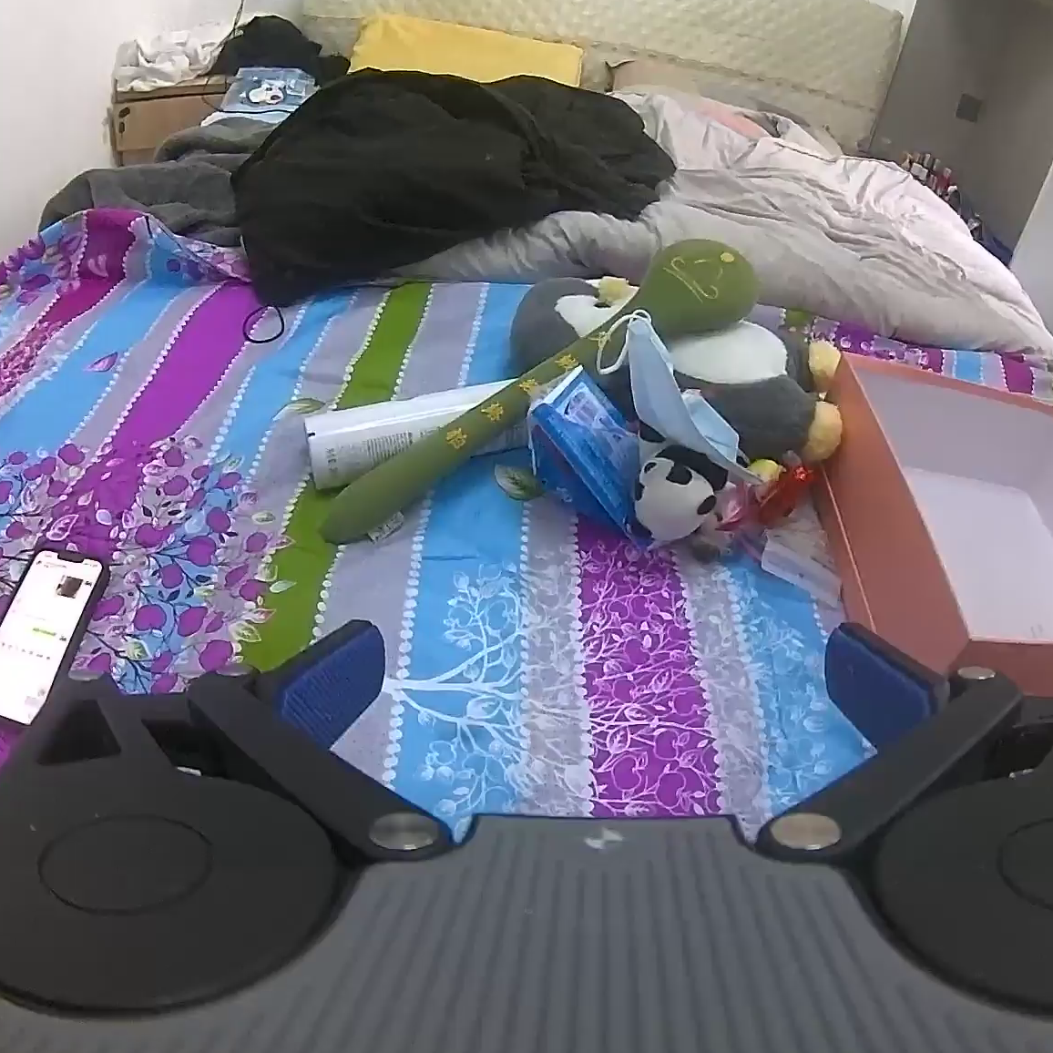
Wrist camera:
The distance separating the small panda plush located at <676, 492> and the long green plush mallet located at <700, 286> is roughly 22.1 centimetres.
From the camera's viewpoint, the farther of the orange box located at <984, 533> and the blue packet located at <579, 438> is the orange box.
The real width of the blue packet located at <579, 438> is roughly 7.9 centimetres.
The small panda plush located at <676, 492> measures 5.9 centimetres across.
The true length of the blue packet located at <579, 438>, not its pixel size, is 11.2 centimetres.
